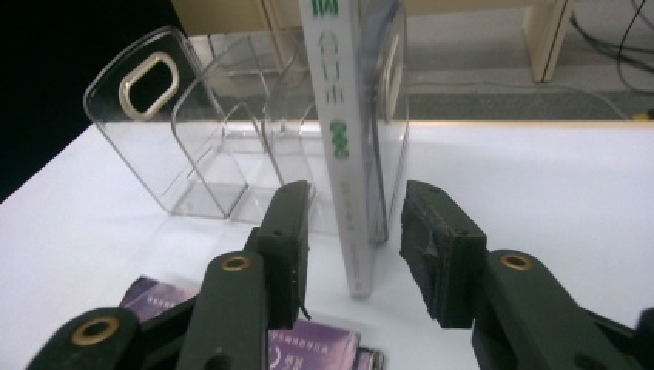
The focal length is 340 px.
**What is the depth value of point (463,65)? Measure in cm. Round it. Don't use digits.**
One hundred sixty-six centimetres

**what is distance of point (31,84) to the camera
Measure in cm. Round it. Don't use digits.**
One hundred fifteen centimetres

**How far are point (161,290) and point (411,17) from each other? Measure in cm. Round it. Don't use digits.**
Two hundred thirty-one centimetres

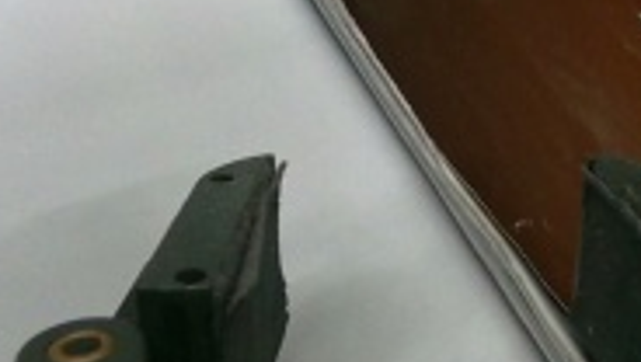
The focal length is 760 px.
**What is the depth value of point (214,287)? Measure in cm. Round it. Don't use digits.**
Seven centimetres

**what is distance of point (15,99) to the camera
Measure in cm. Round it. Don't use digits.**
Fourteen centimetres

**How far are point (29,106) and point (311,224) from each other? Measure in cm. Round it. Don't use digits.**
Five centimetres

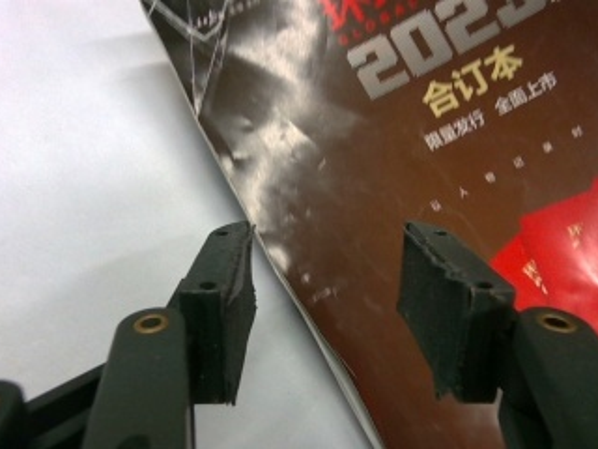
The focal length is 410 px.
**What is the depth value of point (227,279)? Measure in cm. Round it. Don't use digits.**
Seven centimetres

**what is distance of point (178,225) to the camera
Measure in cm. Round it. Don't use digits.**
Fifteen centimetres

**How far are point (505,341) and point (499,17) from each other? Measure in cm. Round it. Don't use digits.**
Thirteen centimetres

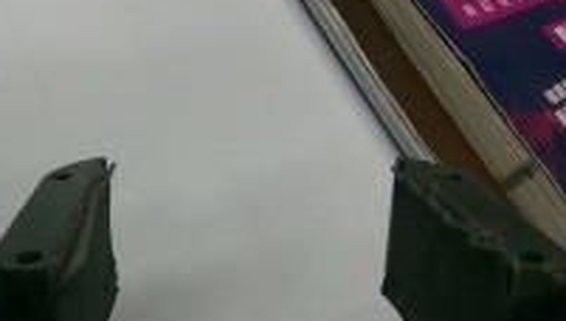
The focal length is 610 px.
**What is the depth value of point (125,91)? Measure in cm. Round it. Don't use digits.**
Fifteen centimetres

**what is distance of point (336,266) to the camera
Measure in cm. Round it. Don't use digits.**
Fifteen centimetres

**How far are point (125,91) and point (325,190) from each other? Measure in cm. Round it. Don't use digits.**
Six centimetres

